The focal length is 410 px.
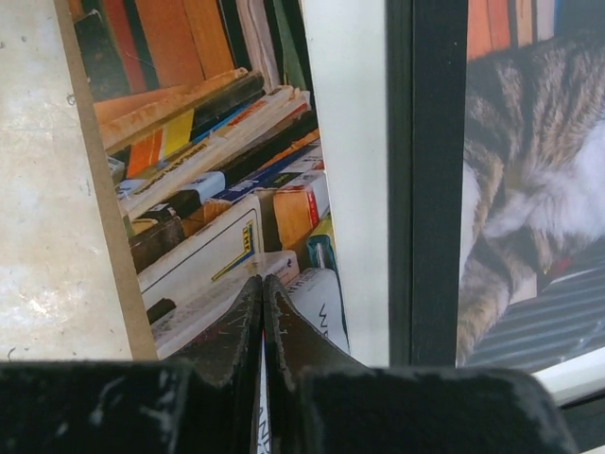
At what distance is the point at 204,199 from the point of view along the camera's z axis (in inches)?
5.49

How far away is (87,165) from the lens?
0.412ft

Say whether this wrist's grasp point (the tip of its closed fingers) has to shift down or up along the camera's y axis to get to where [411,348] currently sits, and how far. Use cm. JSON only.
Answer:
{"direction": "down", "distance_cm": 2.6}

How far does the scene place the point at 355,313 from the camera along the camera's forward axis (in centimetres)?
16.9

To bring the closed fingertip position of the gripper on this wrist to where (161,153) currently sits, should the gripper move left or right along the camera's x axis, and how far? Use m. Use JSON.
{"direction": "left", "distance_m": 0.032}

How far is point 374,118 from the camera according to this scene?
154mm

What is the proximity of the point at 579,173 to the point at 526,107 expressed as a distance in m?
0.045

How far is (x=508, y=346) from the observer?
20.1 centimetres

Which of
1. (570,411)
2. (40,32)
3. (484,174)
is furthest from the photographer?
(570,411)

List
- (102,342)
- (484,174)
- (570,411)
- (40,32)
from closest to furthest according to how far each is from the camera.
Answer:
(40,32) < (102,342) < (484,174) < (570,411)

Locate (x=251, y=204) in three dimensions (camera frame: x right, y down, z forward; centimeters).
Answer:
(-1.8, -0.8, 14.5)

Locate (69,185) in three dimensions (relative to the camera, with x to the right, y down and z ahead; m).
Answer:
(-0.074, -0.013, 0.125)

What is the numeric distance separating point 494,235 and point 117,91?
16.1 centimetres

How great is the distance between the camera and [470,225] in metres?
0.178

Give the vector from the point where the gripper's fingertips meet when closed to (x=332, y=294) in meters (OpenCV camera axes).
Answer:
(0.026, 0.005, 0.016)

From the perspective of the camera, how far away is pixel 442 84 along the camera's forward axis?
0.141m

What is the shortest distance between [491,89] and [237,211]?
0.112 m

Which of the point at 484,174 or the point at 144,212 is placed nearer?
the point at 144,212

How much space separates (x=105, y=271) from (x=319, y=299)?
3.15 inches

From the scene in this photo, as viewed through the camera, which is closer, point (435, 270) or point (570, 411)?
point (435, 270)

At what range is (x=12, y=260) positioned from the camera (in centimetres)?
12.4

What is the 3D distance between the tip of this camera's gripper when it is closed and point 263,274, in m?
0.005

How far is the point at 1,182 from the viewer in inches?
4.66

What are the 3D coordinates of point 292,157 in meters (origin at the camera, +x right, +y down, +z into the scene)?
(-0.004, -0.025, 0.147)

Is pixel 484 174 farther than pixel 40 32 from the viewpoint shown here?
Yes

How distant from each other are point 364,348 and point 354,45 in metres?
0.119
